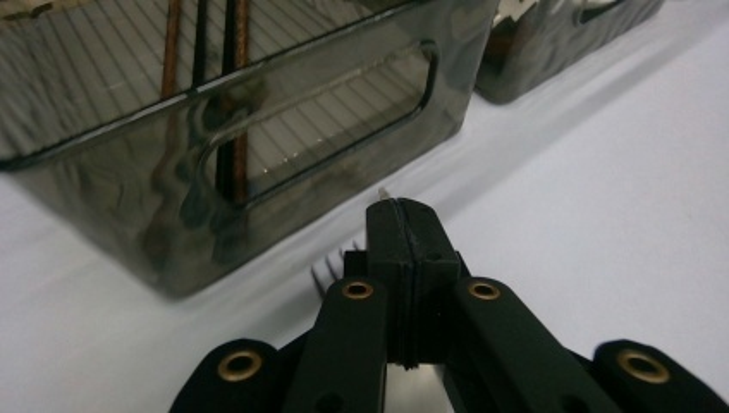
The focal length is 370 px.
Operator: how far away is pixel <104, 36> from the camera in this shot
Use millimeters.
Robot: 228
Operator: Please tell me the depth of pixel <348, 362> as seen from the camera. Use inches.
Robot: 2.1
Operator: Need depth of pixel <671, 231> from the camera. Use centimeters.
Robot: 15.2
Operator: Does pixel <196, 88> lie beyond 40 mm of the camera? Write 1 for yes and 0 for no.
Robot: 1
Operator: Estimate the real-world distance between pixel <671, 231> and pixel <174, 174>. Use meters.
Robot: 0.185
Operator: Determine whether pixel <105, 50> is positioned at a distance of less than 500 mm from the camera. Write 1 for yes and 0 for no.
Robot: 1
